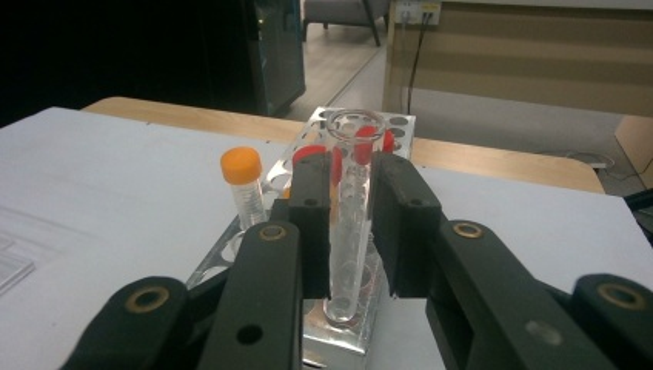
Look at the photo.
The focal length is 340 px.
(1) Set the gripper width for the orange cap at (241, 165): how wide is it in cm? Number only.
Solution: 2.0
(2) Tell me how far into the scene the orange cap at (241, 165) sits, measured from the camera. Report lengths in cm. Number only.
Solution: 17.4
